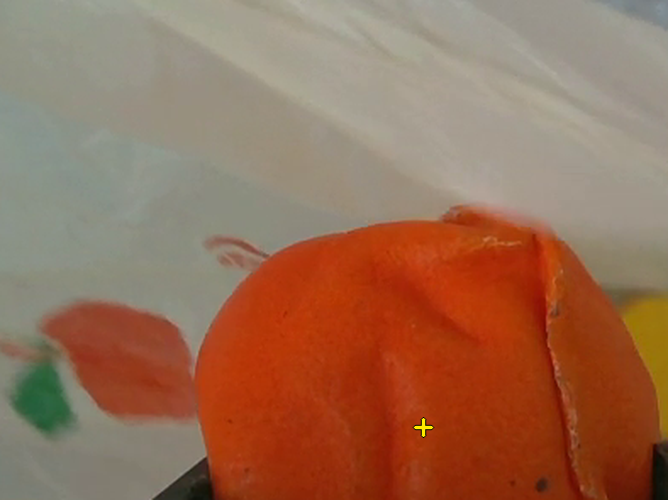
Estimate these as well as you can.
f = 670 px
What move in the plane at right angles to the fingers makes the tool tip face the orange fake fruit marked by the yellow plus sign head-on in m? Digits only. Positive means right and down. (-0.003, -0.020)
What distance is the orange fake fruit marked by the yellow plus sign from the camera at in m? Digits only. 0.077
